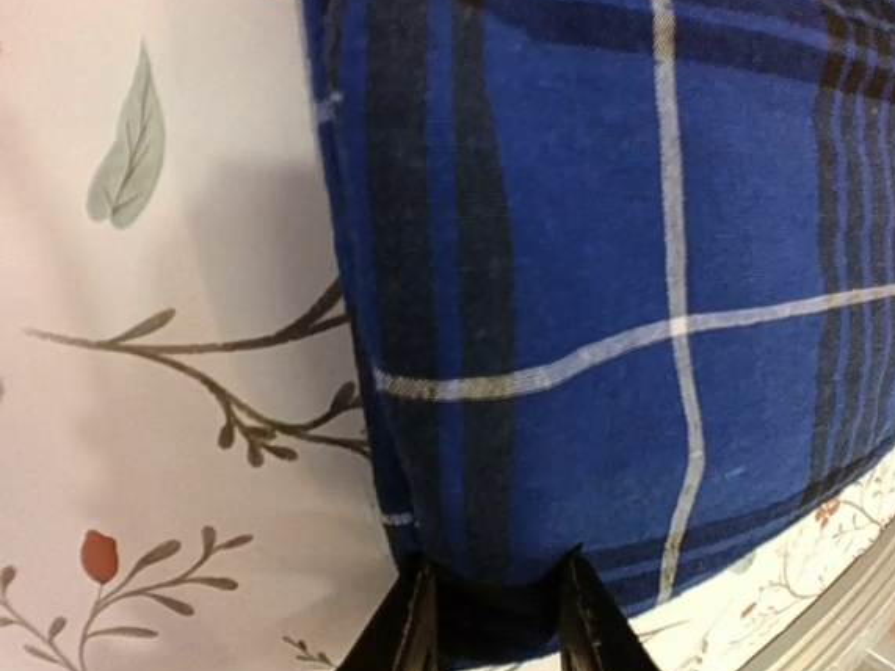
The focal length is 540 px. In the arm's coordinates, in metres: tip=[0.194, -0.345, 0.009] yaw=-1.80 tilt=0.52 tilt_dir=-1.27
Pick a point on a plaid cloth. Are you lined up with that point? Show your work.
Plaid cloth: at (660, 187)
Spot straight below the gripper: (498, 580)
Gap right in the image ~ 0.026 m
Gap up in the image ~ 0.072 m
Image right, in the arm's axes = (cos(yaw), sin(yaw)) = (cos(-1.80), sin(-1.80)) = (-0.227, -0.974)
Image up, in the arm's axes = (-sin(yaw), cos(yaw)) = (0.974, -0.227)
Move = gap right * image right + gap up * image up = 0.026 * (-0.227, -0.974) + 0.072 * (0.974, -0.227) = (0.064, -0.042) m
Goal = tip + move = (0.194, -0.345) + (0.064, -0.042) = (0.258, -0.387) m
Length of the move = sqrt(0.064**2 + (-0.042)**2) = 0.077 m
Lined up (within 0.02 m)? 0.077 >= 0.02, so no
